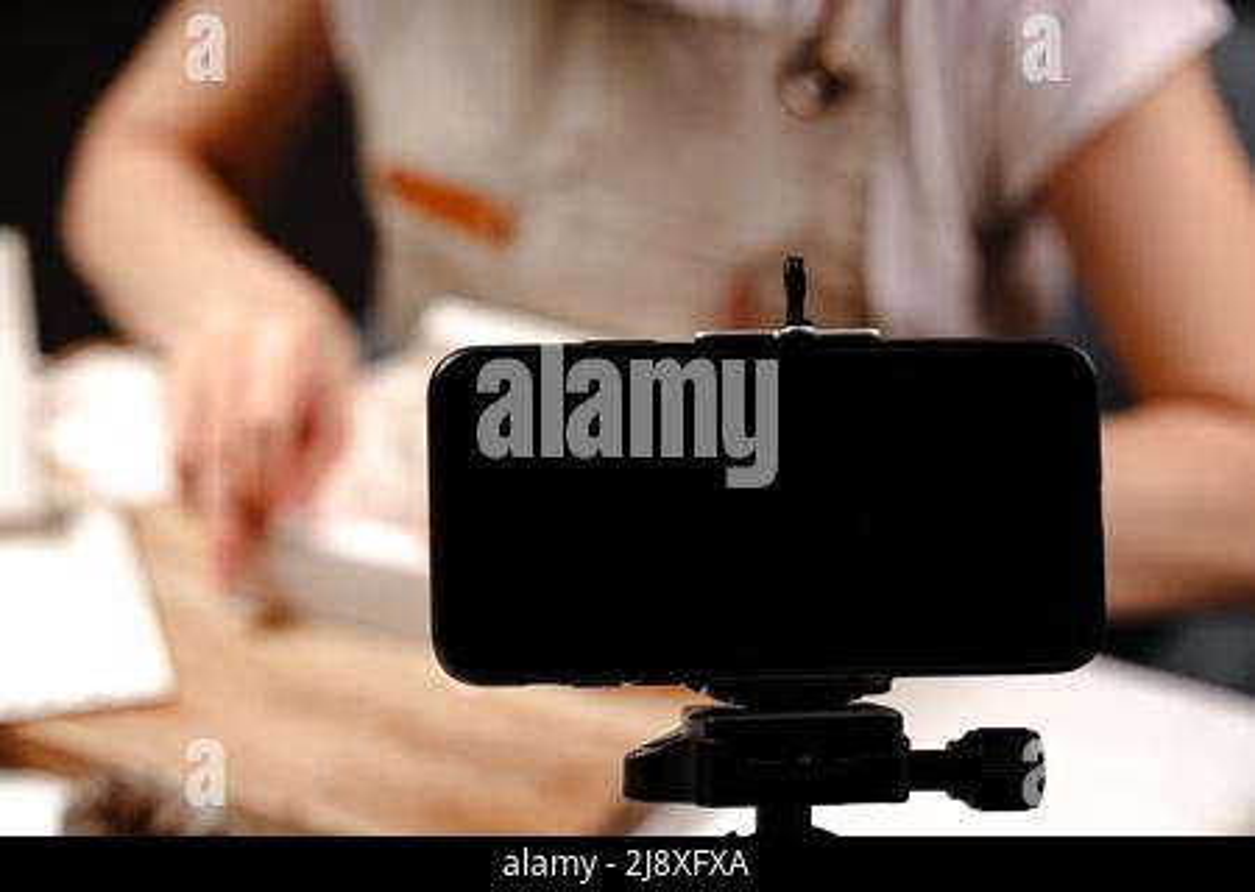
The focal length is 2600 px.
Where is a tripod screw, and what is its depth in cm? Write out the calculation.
Position in the image: (997, 770)
Edges: (949, 767), (1044, 770)
Size in the image = sqrt((1044 - 949)^2 + (770 - 767)^2) = 95 px
Real size ≈ 2.1 cm
Distance = focal length * real size / size in the image = 2600 * 2.1 / 95 = 57.5 cm
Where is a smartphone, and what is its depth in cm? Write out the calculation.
Position in the image: (762, 508)
Edges: (433, 514), (1097, 503)
Size in the image = sqrt((1097 - 433)^2 + (514 - 503)^2) = 664 px
Real size ≈ 14.4 cm
Distance = focal length * real size / size in the image = 2600 * 14.4 / 664 = 56.4 cm
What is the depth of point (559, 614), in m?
0.557
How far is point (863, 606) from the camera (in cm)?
56.5
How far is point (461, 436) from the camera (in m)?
0.564
